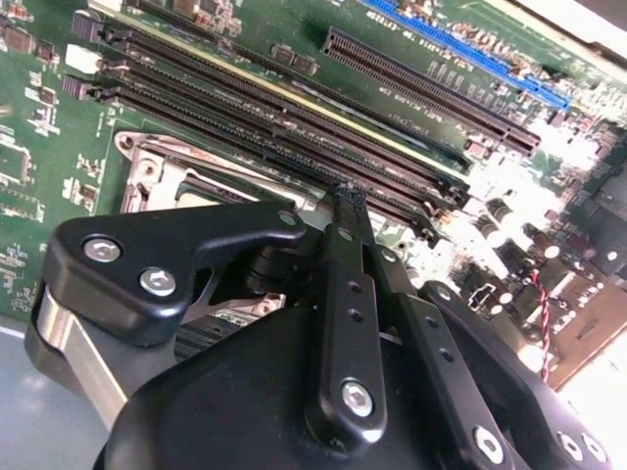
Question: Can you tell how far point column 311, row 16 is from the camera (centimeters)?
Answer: 13.6 centimeters

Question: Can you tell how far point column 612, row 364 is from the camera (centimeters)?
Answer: 15.5 centimeters

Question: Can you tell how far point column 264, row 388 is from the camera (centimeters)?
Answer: 6.6 centimeters

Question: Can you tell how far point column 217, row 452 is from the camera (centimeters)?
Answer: 5.3 centimeters

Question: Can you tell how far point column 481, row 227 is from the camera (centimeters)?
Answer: 17.4 centimeters

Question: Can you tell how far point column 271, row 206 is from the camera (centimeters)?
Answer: 12.0 centimeters

